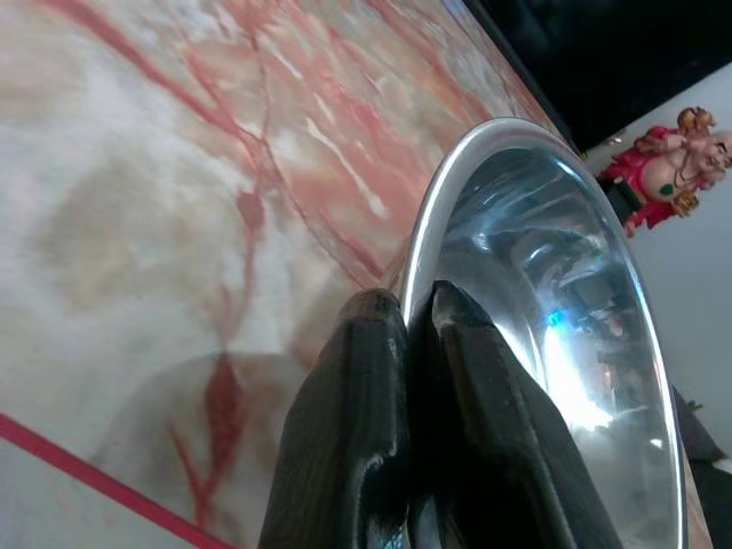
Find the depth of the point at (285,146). 25.3 cm.
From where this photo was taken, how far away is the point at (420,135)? 39.1 cm.
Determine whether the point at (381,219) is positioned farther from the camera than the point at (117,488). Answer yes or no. Yes.
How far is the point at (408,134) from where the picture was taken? 37.5 cm.
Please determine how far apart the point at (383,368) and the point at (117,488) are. 10.9 cm.
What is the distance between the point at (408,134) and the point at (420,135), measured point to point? 2.0 cm.
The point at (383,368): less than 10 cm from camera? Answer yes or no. Yes.
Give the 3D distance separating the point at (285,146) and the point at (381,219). 7.3 cm.
